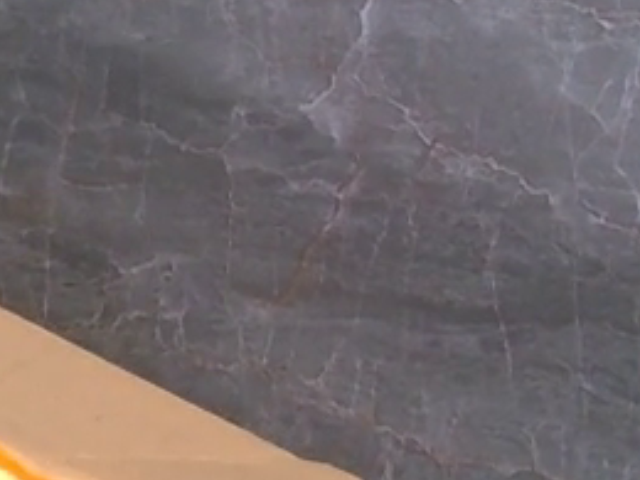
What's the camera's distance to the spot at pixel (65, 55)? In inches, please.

10.1

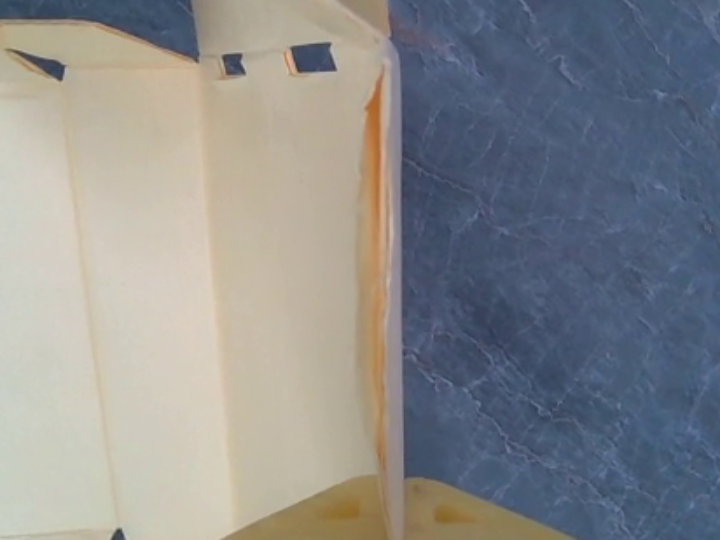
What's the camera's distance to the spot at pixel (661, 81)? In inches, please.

10.8

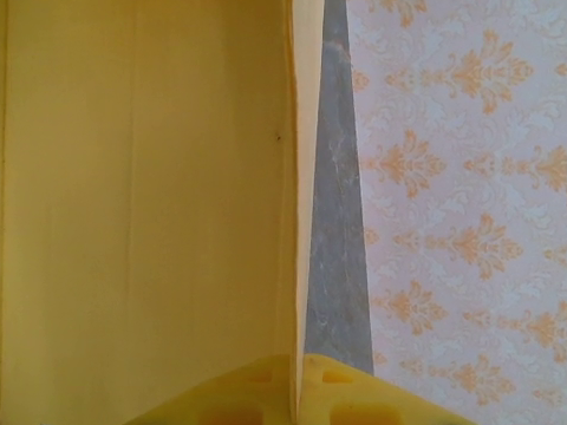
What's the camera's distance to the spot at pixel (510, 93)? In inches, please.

13.1

